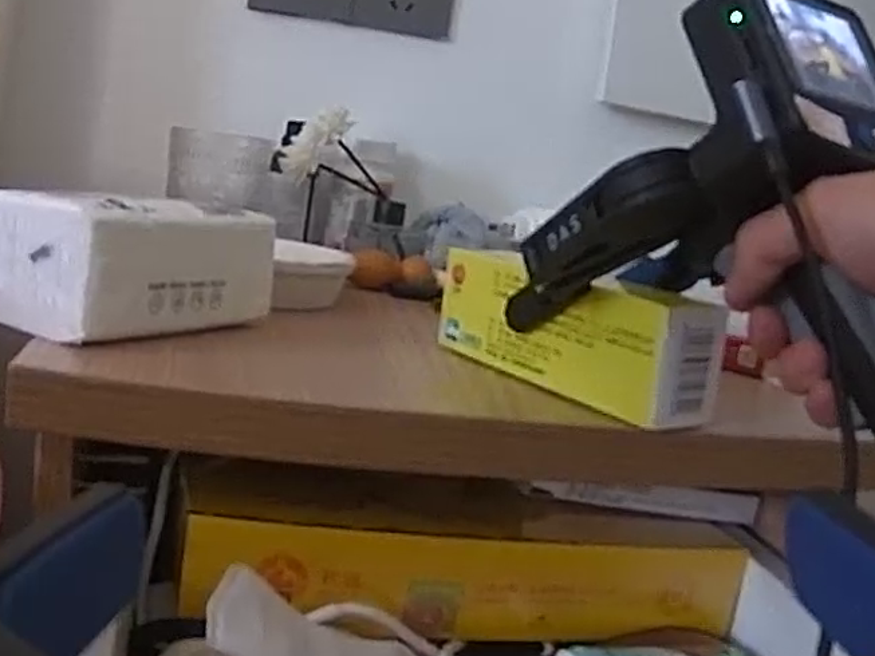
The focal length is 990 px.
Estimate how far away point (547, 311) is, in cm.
43.8
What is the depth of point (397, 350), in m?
0.506
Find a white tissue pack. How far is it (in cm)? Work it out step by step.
Pixel: (78, 265)
Endpoints: (112, 339), (120, 197)
Span in pixels = sqrt((120 - 112)^2 + (339 - 197)^2) = 142 px
Real span: about 6.1 cm
Depth = focal length * real span / span in pixels = 990 * 6.1 / 142 = 42.5 cm
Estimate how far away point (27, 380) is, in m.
0.350
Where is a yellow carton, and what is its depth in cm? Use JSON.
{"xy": [635, 356], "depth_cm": 41.6}
